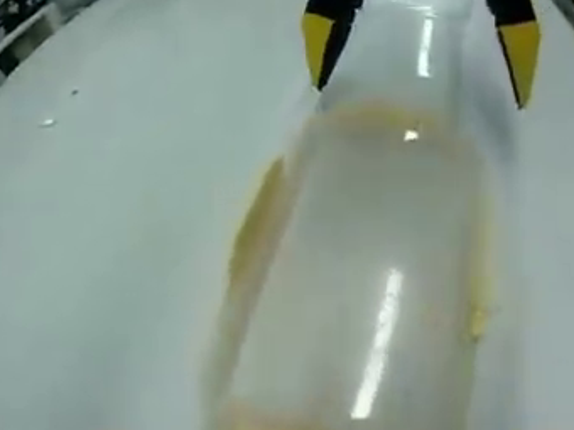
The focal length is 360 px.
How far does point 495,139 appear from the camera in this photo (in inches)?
7.70

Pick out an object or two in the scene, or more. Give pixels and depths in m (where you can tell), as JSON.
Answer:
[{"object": "white table", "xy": [61, 260], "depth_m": 0.210}, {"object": "clear plastic food container", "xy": [358, 302]}]

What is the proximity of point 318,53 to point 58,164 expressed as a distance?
0.822ft

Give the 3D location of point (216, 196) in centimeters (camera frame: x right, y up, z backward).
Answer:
(-4.1, 1.2, -20.7)

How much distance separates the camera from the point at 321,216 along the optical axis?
18.2 centimetres

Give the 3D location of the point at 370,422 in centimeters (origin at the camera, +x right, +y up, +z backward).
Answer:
(3.1, -8.0, -11.9)

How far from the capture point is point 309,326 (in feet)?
0.488

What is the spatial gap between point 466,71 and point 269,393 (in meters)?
0.266

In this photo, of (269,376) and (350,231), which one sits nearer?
(269,376)

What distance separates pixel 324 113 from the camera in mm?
234

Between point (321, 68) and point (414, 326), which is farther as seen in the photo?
point (321, 68)

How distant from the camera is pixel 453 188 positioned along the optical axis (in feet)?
0.584

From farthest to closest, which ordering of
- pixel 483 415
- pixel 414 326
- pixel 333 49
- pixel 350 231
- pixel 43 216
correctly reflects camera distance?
1. pixel 43 216
2. pixel 333 49
3. pixel 350 231
4. pixel 414 326
5. pixel 483 415

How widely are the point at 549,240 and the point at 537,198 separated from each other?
29 millimetres

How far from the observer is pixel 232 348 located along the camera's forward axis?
15.0cm

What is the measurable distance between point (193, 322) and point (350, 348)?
0.075m

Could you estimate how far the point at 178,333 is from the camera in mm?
160

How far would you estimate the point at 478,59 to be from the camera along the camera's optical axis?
255mm
